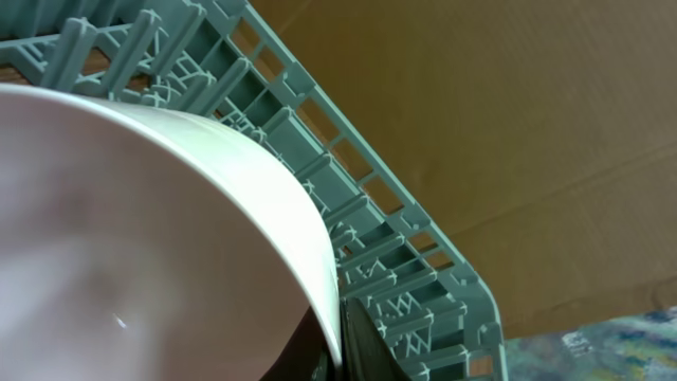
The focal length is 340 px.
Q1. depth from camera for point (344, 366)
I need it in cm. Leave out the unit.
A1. 6.7

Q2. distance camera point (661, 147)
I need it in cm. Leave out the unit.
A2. 37.3

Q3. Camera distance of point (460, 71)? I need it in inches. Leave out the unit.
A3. 16.2

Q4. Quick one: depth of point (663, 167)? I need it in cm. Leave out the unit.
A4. 38.0

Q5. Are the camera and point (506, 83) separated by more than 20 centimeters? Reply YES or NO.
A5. YES

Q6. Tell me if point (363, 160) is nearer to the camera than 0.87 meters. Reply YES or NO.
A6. YES

